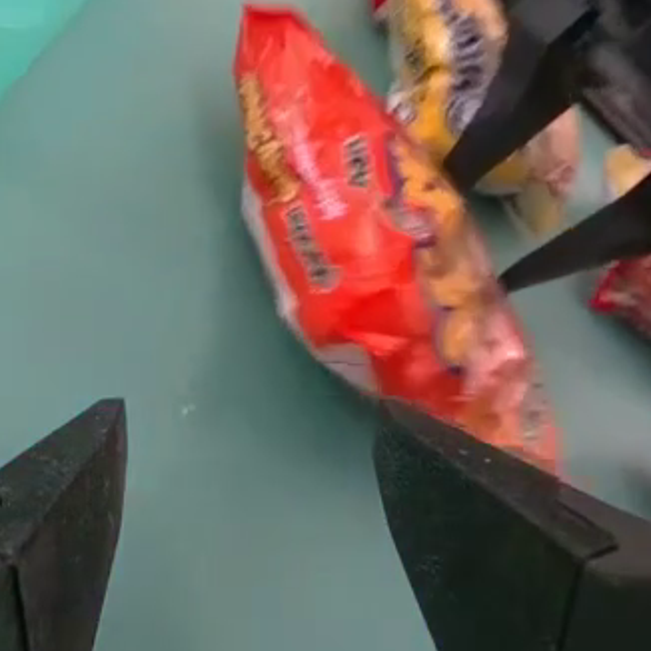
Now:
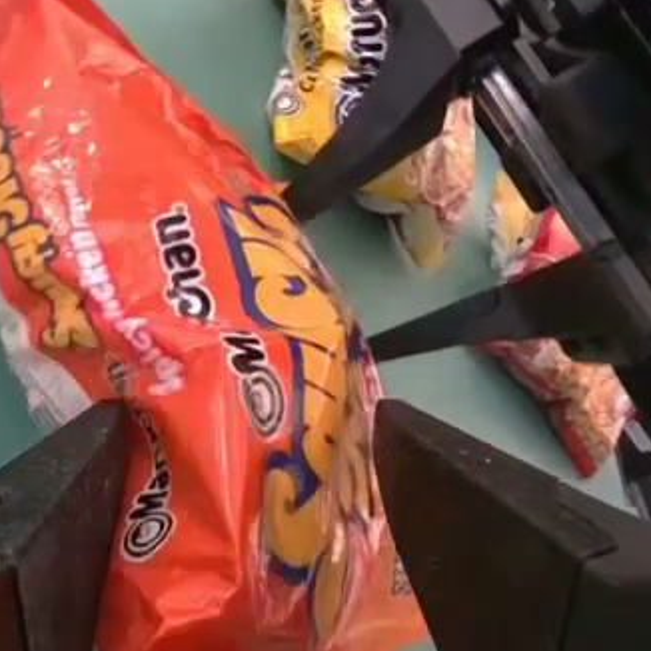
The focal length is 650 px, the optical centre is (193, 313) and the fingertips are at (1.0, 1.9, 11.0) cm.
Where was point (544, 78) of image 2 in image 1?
[626, 35]
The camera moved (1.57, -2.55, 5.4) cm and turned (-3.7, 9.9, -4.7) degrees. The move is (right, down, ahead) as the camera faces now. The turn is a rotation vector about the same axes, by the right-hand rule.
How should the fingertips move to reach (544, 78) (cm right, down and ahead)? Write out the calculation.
Match in image 1: (626, 35)
Lens distortion: too large to triangulate
Depth: about 16.3 cm
Right of the camera = (x - centre x) * depth / focal length = (544 - 193) * 16.3 / 650 = 8.8 cm
Down from the camera = (y - centre y) * depth / focal length = (78 - 313) * 16.3 / 650 = -5.9 cm
Offset = (right, down, depth) - fingertips = (8.8, -5.9, 16.3) - (1.0, 1.9, 11.0) = (7.8, -7.8, 5.3) cm
Between the fingers? no
